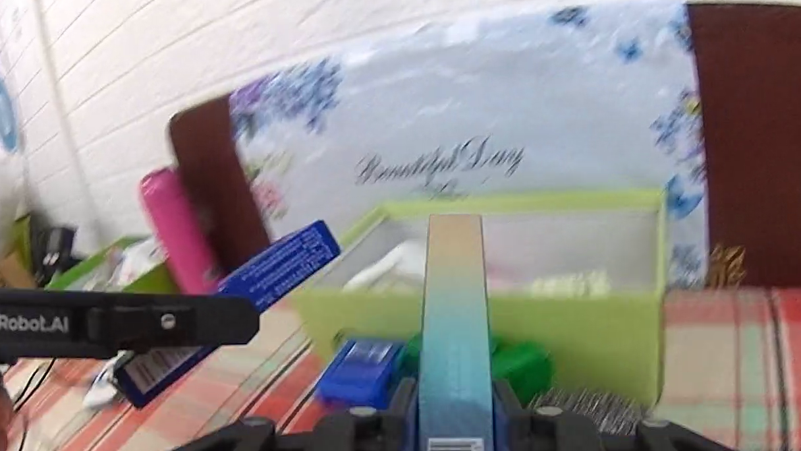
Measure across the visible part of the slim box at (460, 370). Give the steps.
Real span ≈ 2.0 cm
Edges: (419, 370), (491, 370)
Span in the image = 491 - 419 = 72 px
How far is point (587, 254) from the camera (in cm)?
42.3
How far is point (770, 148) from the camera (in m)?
0.32
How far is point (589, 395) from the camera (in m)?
0.27
